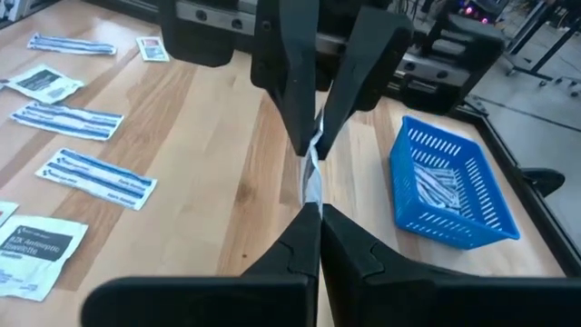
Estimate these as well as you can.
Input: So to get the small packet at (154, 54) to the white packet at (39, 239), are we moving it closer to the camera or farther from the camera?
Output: closer
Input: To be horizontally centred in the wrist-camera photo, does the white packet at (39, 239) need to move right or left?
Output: right
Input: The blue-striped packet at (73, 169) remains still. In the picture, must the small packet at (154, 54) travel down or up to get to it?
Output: down
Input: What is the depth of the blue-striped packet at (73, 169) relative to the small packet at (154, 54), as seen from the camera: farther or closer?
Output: closer
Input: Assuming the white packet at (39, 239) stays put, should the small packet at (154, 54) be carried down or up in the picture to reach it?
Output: down
